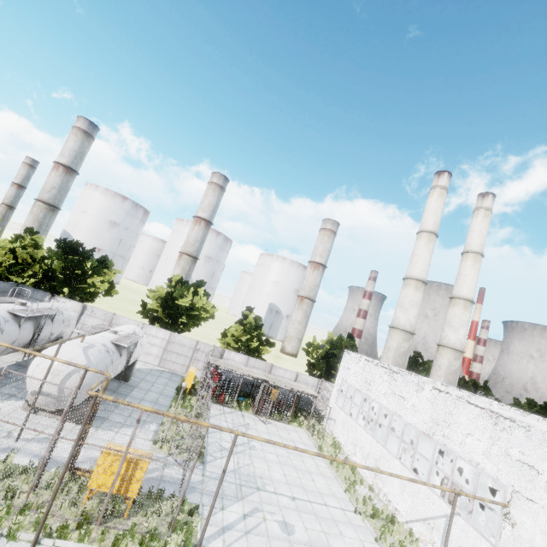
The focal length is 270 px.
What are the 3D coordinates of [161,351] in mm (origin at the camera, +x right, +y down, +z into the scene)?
(-11750, 8176, 28594)

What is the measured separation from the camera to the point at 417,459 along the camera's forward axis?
2188 centimetres

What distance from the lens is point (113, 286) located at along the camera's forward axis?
30.6 m

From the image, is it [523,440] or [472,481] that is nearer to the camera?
[523,440]

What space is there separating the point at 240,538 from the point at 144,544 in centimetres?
378

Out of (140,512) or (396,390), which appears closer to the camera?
(140,512)

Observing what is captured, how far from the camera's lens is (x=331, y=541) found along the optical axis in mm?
12477

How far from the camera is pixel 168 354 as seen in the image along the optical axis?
28656mm

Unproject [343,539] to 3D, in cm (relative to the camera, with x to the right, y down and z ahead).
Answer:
(325, 1242, 1276)

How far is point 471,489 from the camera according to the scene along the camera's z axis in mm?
17656

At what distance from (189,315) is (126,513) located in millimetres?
23851

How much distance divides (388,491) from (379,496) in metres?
1.00

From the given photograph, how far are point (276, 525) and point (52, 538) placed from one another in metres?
8.51

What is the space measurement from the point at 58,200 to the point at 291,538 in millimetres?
87731

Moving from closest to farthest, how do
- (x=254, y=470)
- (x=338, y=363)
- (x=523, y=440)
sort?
(x=523, y=440) < (x=254, y=470) < (x=338, y=363)

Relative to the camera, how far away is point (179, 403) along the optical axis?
21.3 metres

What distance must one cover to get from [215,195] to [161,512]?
244 feet

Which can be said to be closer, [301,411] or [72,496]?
[72,496]

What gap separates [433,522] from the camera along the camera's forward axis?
14.1m

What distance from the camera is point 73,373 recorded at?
13211mm

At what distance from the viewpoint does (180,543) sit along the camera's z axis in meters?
9.59

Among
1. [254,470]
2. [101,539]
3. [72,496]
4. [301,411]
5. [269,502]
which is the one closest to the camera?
[101,539]

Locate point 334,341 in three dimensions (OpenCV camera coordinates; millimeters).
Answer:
(7911, 8796, 35406)
